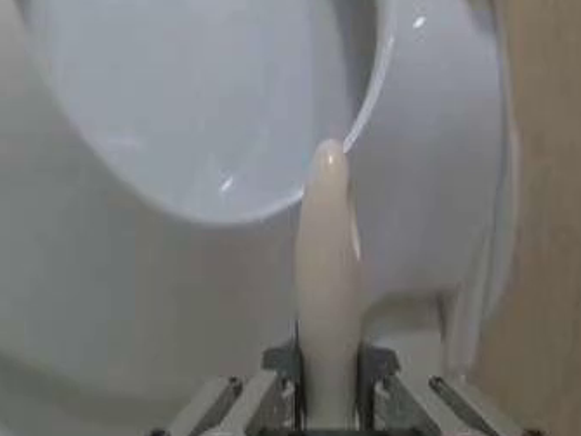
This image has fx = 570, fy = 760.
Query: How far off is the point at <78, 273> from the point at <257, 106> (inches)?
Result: roughly 5.8 inches
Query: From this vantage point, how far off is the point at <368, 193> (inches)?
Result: roughly 11.9 inches
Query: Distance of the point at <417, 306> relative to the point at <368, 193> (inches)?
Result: roughly 3.0 inches
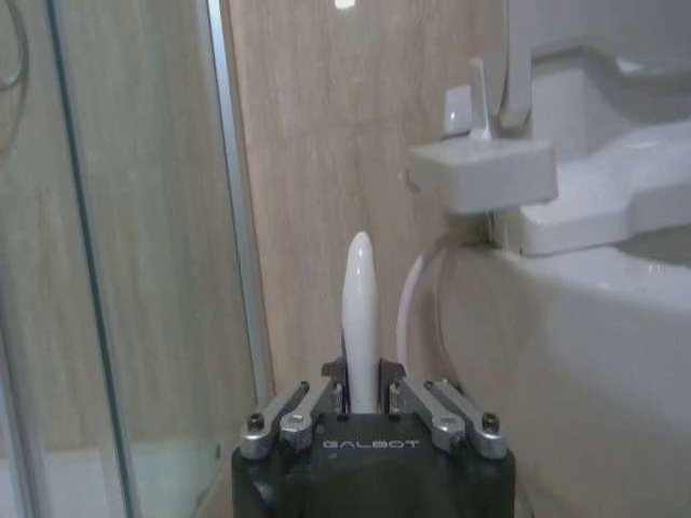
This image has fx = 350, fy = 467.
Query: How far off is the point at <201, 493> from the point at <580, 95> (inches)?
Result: roughly 21.5 inches
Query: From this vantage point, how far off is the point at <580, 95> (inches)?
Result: roughly 13.9 inches
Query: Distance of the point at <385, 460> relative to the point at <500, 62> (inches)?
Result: roughly 13.9 inches
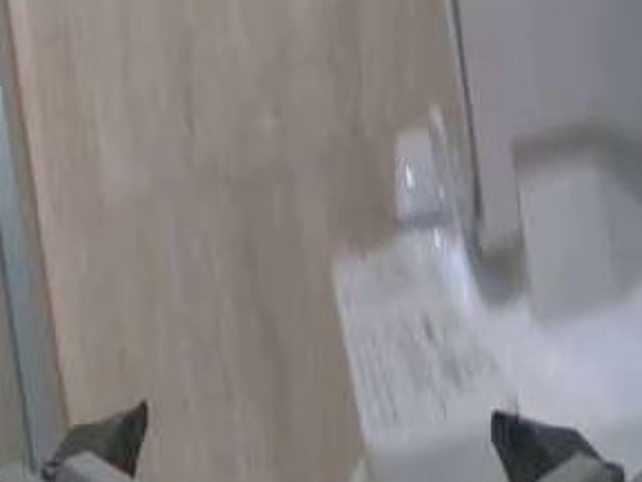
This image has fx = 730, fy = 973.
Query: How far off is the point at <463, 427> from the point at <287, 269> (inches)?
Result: roughly 18.4 inches
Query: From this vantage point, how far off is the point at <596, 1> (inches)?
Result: roughly 16.8 inches
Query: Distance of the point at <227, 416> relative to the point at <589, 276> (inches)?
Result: roughly 16.1 inches
